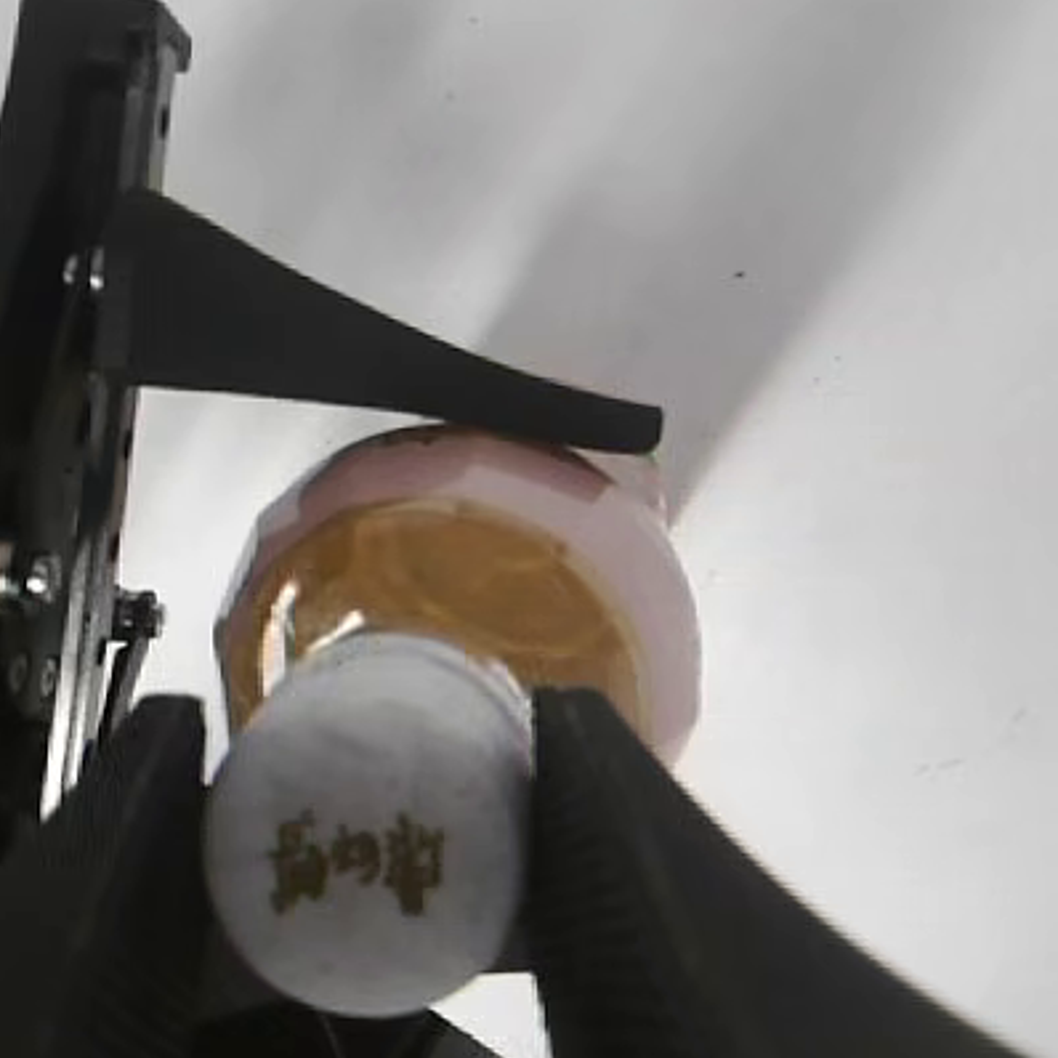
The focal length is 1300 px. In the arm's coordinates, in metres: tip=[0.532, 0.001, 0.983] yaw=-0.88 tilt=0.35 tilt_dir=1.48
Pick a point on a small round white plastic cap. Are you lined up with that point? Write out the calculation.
Small round white plastic cap: at (365, 857)
Going straight down, the gripper lands at: (373, 794)
Offset right in the picture ≈ 0.002 m
Offset up in the picture ≈ -0.001 m
Picture right, in the arm's axes = (cos(yaw), sin(yaw)) = (cos(-0.88), sin(-0.88)) = (0.637, -0.771)
Picture up, in the arm's axes = (-sin(yaw), cos(yaw)) = (0.771, 0.637)
Move = offset right × picture right + offset up × picture up = 0.002 × (0.637, -0.771) + (-0.001) × (0.771, 0.637) = (0.001, -0.002) m
New position = tip + move = (0.532, 0.001) + (0.001, -0.002) = (0.533, -0.001) m
Distance to move = √(0.001² + (-0.002)²) = 0.002 m
Lined up (within 0.02 m)? 0.002 < 0.02, so yes
